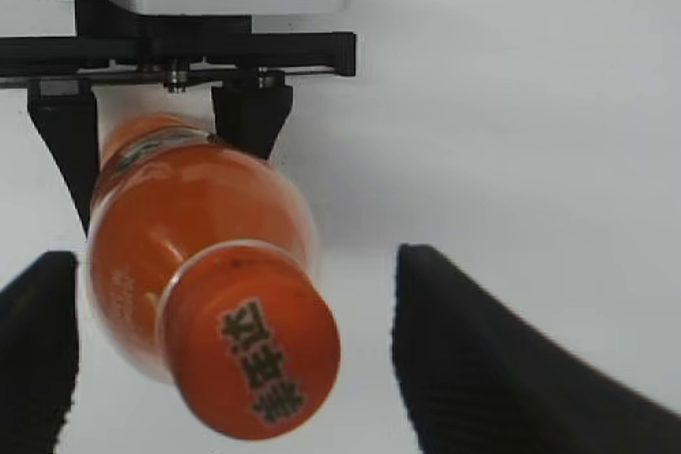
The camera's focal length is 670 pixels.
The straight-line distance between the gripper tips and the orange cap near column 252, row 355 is 0.014m.
